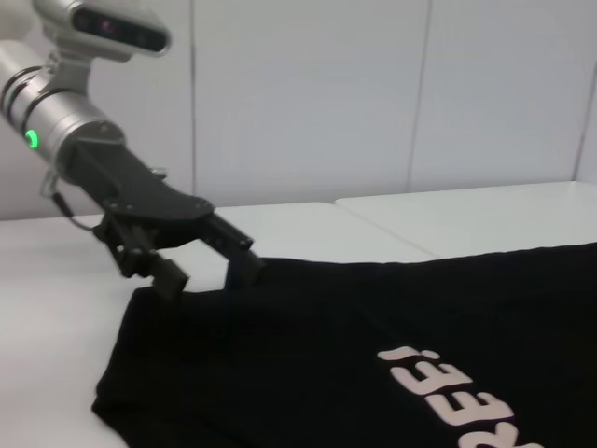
Prompt: Which one is closer to the lens, point <424, 312> or point <562, 87>, in this image? Format: JSON
Response: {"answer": "point <424, 312>"}

Prompt: What's the as-the-crow-flies distance from point <562, 87> to point <362, 291>? Report lengths in m. A rough figure will do. Format: JSON
Response: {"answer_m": 0.80}

Prompt: depth from camera for point <482, 56>
Report lengths in m. A rough figure will do. Format: JSON
Response: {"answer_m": 1.02}

Prompt: Estimate the camera's range to point <312, 218>. Report lengths in m. A rough figure will do. Format: JSON
Response: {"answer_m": 0.81}

Prompt: Tell me which of point <462, 111> and point <362, 291> sits nearer to the lens. Format: JSON
Response: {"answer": "point <362, 291>"}

Prompt: What distance is point <215, 403> from the camera at? Report lengths in m. A rough figure will do. Format: JSON
Response: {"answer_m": 0.37}

